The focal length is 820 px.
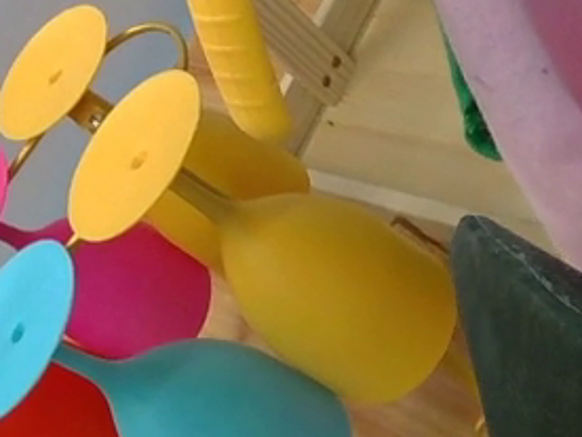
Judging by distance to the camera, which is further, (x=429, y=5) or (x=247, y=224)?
(x=429, y=5)

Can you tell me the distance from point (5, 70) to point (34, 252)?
25.21 inches

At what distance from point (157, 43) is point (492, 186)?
0.558m

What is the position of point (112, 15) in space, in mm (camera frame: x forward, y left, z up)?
(978, 218, 248)

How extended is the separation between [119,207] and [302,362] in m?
0.123

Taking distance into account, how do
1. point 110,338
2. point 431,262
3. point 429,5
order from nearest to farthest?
1. point 431,262
2. point 110,338
3. point 429,5

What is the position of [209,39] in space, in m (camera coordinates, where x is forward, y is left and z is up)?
(0.152, 0.015, 0.034)

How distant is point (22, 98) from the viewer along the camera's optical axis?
390 mm

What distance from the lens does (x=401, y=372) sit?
0.391m

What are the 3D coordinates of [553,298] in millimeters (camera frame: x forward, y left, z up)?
(108, -33, -10)

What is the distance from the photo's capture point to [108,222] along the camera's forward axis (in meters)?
0.305

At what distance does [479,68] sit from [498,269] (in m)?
0.048

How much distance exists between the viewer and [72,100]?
36.1 cm

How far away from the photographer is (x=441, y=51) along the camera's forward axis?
71.1cm

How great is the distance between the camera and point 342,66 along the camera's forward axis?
756 millimetres

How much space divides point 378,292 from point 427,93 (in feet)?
1.187

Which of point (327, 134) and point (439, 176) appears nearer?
point (439, 176)

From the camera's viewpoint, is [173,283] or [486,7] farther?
[173,283]

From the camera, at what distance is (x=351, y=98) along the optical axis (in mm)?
757

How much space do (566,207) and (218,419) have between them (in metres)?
0.226

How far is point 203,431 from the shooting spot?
0.364m

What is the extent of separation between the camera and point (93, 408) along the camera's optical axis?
18.36 inches

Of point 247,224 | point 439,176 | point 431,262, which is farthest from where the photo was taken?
point 439,176
